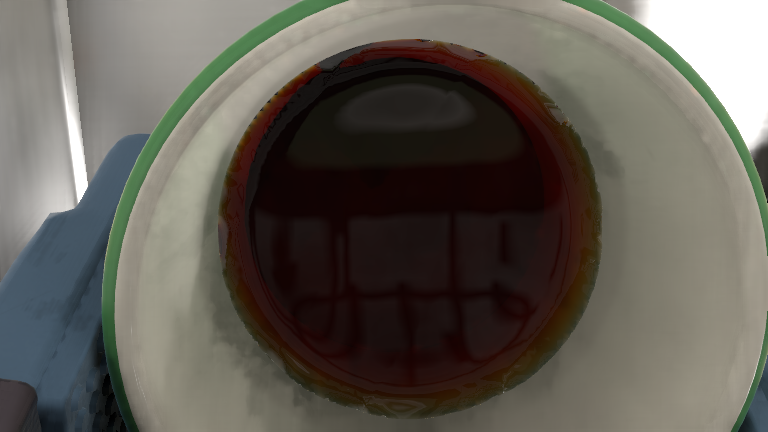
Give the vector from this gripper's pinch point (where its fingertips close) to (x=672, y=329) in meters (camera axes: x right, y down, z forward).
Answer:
(0.037, 0.009, -0.028)

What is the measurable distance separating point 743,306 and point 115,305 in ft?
0.242

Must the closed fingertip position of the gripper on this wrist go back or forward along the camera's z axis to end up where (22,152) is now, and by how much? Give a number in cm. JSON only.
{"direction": "forward", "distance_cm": 19.2}

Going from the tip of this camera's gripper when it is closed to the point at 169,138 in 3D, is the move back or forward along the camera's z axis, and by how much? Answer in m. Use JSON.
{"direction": "back", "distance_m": 0.053}

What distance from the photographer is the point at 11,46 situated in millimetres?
317

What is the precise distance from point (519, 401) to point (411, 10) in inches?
3.05

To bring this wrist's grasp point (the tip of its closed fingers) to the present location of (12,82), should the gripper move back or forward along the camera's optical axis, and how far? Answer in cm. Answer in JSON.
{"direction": "forward", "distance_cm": 18.6}

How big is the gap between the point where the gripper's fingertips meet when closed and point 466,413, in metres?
0.031

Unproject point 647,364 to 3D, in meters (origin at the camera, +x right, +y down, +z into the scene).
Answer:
(0.039, 0.022, 0.107)

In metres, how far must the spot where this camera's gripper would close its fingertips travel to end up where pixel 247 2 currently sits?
0.268

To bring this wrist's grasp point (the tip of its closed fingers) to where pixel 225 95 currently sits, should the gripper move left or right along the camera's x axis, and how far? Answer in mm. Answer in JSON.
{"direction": "left", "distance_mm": 21}

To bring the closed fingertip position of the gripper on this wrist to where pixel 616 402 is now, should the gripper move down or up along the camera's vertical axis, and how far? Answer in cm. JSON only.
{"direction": "down", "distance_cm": 2.1}

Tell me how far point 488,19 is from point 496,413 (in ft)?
0.240

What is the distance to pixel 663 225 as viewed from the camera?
0.348 feet

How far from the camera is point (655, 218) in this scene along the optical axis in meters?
0.108

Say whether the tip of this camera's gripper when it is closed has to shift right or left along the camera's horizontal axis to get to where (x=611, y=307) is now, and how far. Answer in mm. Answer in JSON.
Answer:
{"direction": "right", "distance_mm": 35}

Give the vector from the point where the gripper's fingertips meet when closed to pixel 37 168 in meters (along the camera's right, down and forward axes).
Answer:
(-0.166, -0.030, 0.205)

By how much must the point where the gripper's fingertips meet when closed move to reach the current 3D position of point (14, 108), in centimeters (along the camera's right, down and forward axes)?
(-16.7, -5.5, 18.7)

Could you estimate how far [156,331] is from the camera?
91 millimetres

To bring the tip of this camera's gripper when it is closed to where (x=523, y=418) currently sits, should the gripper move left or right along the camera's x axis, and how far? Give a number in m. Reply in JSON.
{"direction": "right", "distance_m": 0.020}
